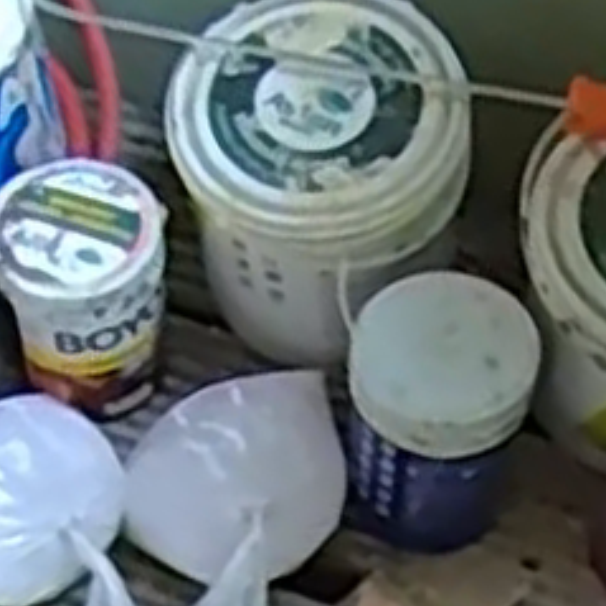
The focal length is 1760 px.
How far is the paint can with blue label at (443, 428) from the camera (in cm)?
107.9
